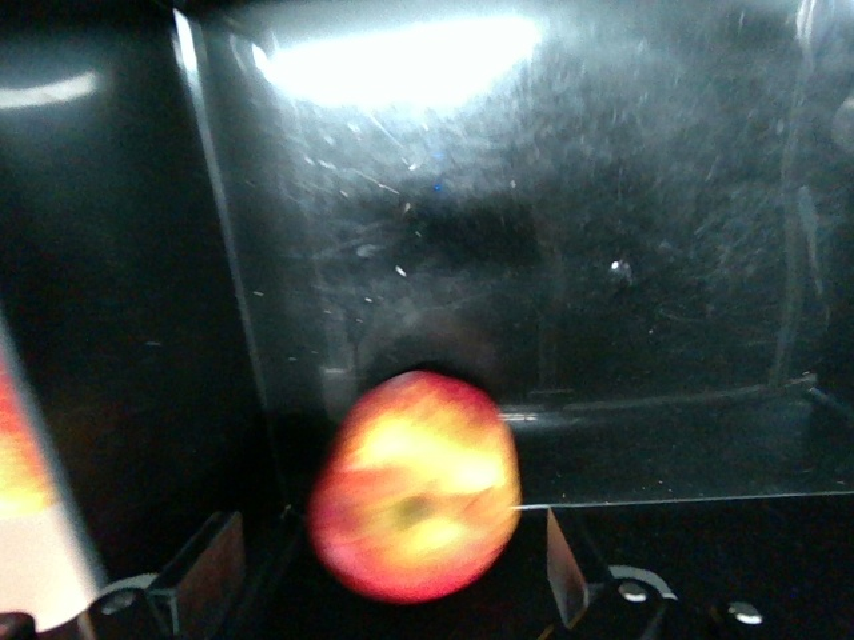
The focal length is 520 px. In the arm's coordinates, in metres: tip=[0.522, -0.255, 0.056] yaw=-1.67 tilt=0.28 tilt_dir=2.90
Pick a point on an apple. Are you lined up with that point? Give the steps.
Apple: at (416, 484)
Where the gripper would land: (401, 500)
Error right in the image ~ 0.005 m
Error up in the image ~ 0.004 m
Image right, in the arm's axes = (cos(yaw), sin(yaw)) = (cos(-1.67), sin(-1.67)) = (-0.099, -0.995)
Image up, in the arm's axes = (-sin(yaw), cos(yaw)) = (0.995, -0.099)
Move = error right * image right + error up * image up = 0.005 * (-0.099, -0.995) + 0.004 * (0.995, -0.099) = (0.003, -0.005) m
Goal = tip + move = (0.522, -0.255) + (0.003, -0.005) = (0.525, -0.260) m
Length of the move = sqrt(0.003**2 + (-0.005)**2) = 0.006 m
Lined up (within 0.02 m)? 0.006 < 0.02, so yes
